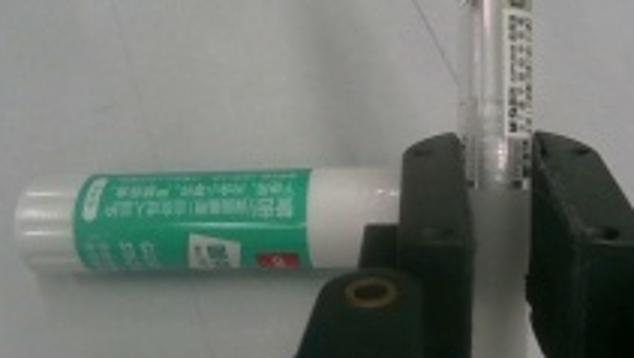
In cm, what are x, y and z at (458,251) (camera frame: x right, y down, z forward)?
(1.6, 0.8, 7.3)

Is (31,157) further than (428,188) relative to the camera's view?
Yes

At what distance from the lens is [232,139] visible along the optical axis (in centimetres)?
20.2

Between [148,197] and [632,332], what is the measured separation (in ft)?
0.414

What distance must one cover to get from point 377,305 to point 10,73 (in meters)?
0.190

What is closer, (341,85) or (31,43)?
(341,85)

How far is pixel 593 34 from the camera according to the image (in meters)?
0.197

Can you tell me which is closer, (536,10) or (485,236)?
(485,236)

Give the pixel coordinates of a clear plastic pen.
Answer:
(497, 34)

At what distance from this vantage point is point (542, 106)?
0.622 ft

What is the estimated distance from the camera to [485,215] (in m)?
0.088

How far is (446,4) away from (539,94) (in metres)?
0.045

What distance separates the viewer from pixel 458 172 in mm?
87

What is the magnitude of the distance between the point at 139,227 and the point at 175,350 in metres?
0.035

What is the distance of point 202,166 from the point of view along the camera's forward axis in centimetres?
20.0

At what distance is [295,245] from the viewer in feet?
0.535

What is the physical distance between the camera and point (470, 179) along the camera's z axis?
89 millimetres

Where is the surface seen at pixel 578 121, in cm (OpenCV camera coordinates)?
(7.8, -1.7, 18.6)
